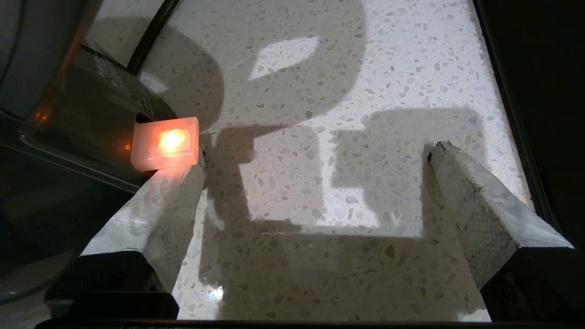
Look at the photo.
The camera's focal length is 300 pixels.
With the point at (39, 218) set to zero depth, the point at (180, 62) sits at 88mm.
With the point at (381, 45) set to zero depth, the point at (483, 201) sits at -59mm.
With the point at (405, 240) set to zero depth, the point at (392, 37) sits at 31mm.
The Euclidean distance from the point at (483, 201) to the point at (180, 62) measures 157mm.
